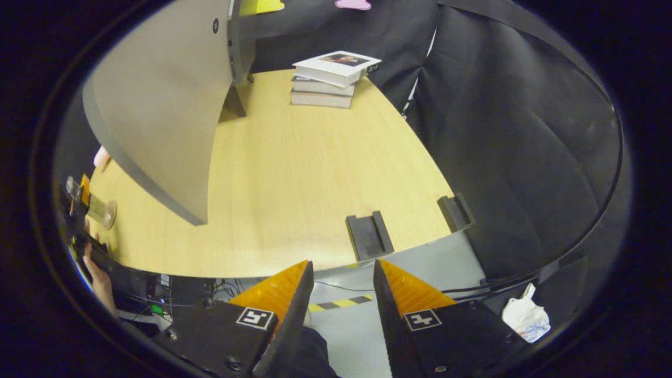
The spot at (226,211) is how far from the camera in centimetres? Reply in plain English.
Approximately 29.8 centimetres.
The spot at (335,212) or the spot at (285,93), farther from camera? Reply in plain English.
The spot at (285,93) lies farther out.
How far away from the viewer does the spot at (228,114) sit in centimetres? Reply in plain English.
43.3 centimetres.
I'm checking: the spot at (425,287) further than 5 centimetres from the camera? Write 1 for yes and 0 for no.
1
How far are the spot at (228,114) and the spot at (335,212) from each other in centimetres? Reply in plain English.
Looks like 41.7 centimetres.
